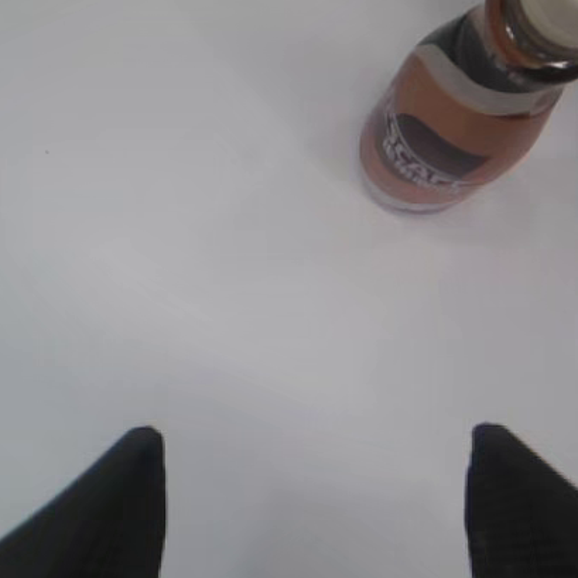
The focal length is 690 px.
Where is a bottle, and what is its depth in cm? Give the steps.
Position in the image: (468, 103)
Endpoints: (443, 25), (548, 114)
Size in pixels = √((548 − 443)² + (114 − 25)²) = 138 px
Actual size ≈ 4.4 cm
Distance = focal length × actual size ÷ size in pixels = 690 × 4.4 ÷ 138 = 22.0 cm
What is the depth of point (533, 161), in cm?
33.3
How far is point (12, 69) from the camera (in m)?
0.30
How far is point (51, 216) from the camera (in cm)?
29.7
